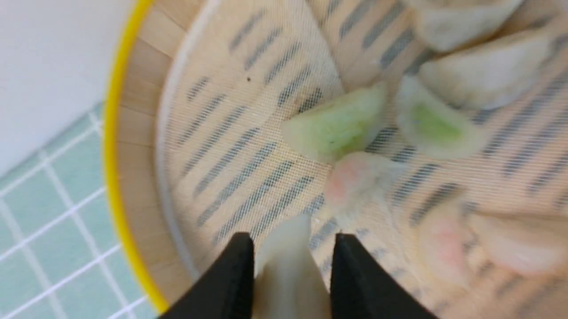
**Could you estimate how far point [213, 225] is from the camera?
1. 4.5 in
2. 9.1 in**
2

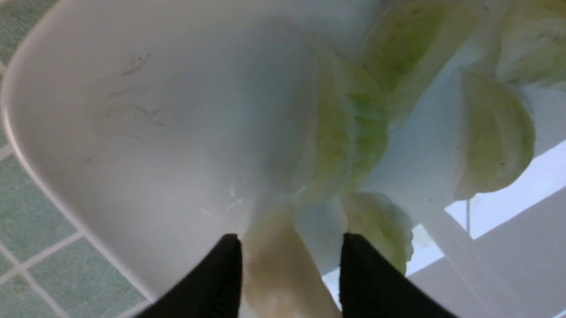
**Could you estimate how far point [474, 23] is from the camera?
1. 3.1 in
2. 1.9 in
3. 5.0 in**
3

